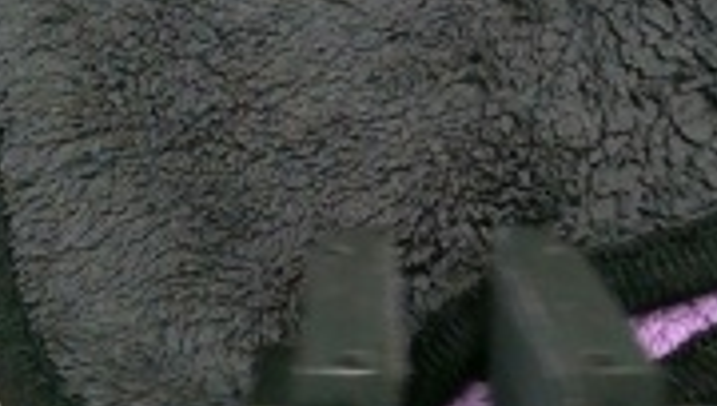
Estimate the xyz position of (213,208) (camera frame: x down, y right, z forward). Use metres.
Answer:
(0.001, -0.018, 0.105)

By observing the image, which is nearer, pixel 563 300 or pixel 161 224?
pixel 563 300

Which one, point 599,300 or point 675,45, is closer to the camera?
point 599,300

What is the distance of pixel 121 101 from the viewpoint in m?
0.120

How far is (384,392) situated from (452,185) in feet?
0.119

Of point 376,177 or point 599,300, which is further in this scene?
point 376,177

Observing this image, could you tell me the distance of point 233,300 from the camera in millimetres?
98

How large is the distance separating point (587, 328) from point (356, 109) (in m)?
0.050

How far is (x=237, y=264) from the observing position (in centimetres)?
10.0

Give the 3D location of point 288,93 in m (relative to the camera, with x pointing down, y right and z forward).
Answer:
(-0.015, -0.009, 0.117)

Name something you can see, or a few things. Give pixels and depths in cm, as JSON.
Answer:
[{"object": "towel", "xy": [519, 21], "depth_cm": 11.8}]

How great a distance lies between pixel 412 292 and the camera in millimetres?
95

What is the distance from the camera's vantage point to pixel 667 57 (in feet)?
0.358

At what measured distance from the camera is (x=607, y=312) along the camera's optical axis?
2.94 inches

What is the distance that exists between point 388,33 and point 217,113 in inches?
1.03

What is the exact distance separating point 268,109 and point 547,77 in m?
0.036

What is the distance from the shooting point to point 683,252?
92 mm

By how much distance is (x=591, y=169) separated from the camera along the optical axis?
0.328 ft
